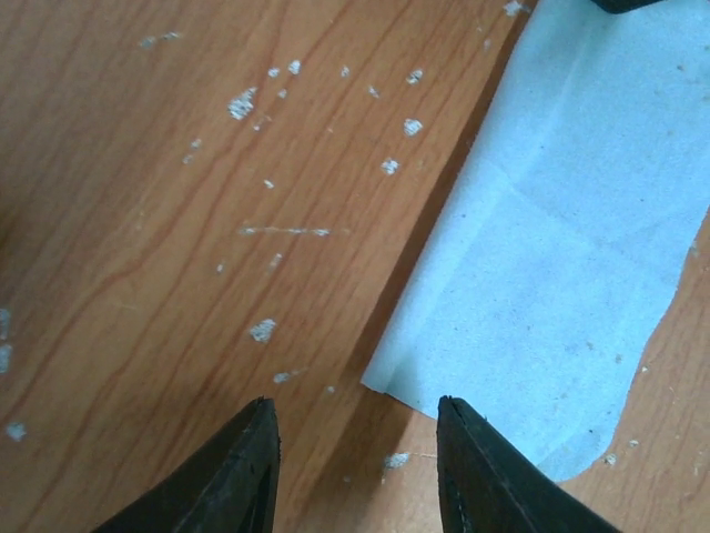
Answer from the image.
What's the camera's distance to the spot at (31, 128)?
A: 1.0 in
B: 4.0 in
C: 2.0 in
B: 4.0 in
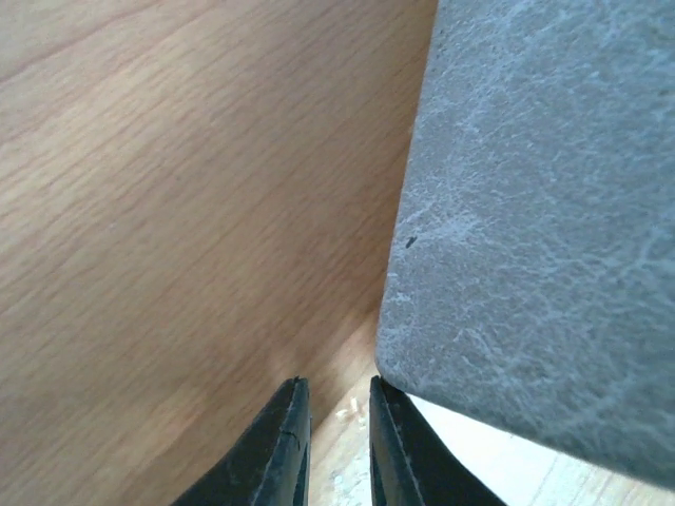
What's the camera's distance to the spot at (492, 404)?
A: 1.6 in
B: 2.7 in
B: 2.7 in
